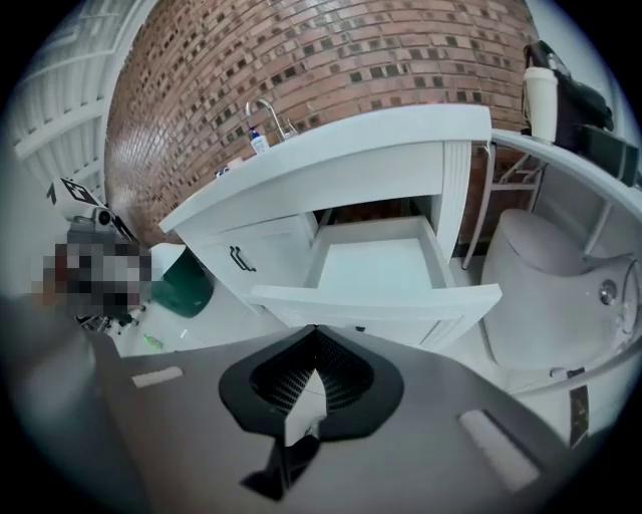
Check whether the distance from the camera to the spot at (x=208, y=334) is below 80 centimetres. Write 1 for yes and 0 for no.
0
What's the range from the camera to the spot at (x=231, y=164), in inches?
27.8 inches
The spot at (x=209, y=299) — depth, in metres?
1.262 metres
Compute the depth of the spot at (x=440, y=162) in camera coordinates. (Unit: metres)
0.184 metres
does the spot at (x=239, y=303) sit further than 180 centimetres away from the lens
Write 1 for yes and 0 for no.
0
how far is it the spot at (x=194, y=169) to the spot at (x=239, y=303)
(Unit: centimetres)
113.4 centimetres
